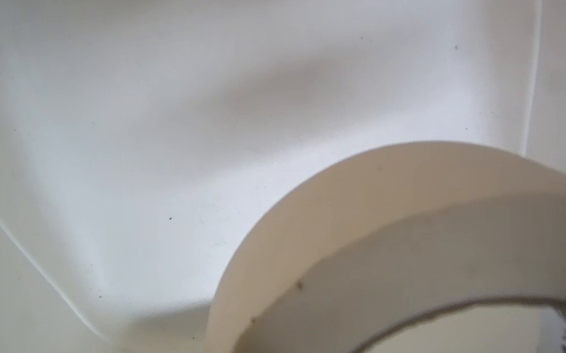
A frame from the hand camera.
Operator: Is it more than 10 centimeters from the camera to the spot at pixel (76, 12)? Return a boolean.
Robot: True
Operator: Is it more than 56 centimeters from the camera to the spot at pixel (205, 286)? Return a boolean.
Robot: False
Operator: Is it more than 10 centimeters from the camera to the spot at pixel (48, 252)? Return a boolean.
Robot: True
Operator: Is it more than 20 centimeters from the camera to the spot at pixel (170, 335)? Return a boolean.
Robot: True
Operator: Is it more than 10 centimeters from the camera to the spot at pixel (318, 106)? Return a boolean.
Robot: True
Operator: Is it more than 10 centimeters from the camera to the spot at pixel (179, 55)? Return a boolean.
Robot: True
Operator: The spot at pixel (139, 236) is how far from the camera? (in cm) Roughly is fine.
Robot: 25 centimeters
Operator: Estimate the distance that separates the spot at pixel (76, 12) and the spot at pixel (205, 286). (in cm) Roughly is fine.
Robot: 18 centimeters
